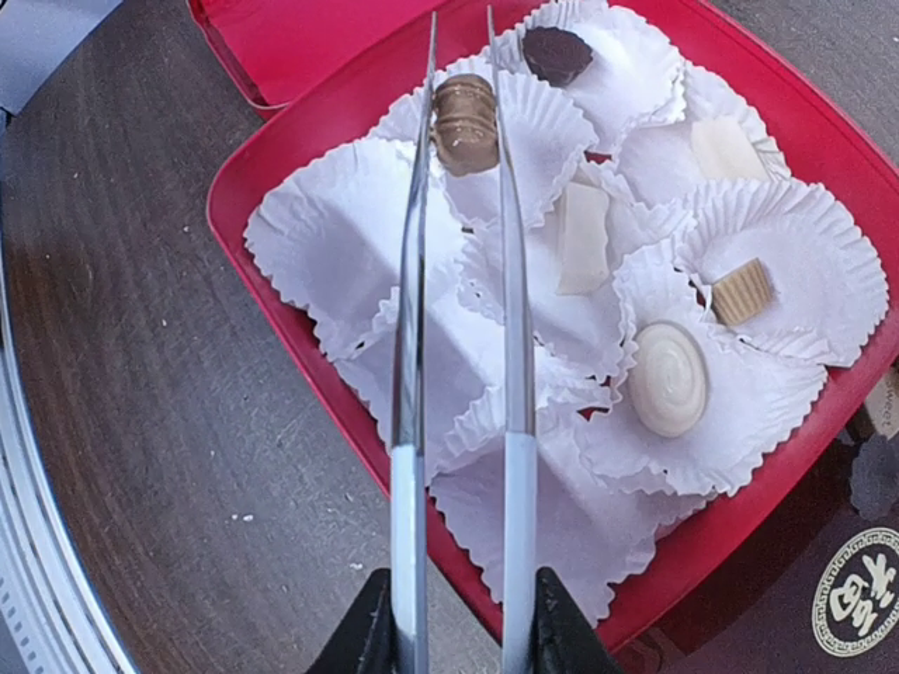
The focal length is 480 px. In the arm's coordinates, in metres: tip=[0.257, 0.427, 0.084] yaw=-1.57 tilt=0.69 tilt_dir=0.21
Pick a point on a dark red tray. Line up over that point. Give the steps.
Dark red tray: pixel (339, 106)
Spot straight below the gripper: (486, 555)
Error right in the picture: about -0.044 m
Error up in the picture: about 0.147 m
Picture right, in the arm's axes = (cos(yaw), sin(yaw)) = (cos(-1.57), sin(-1.57)) = (0.001, -1.000)
Picture up, in the arm's axes = (-sin(yaw), cos(yaw)) = (1.000, 0.001)
Move = error right * picture right + error up * picture up = -0.044 * (0.001, -1.000) + 0.147 * (1.000, 0.001) = (0.147, 0.044) m
Target = tip + move = (0.257, 0.427) + (0.147, 0.044) = (0.404, 0.471) m
Length of the move = sqrt(0.147^2 + 0.044^2) = 0.153 m
Already lined up (within 0.02 m)? 0.153 >= 0.02, so no
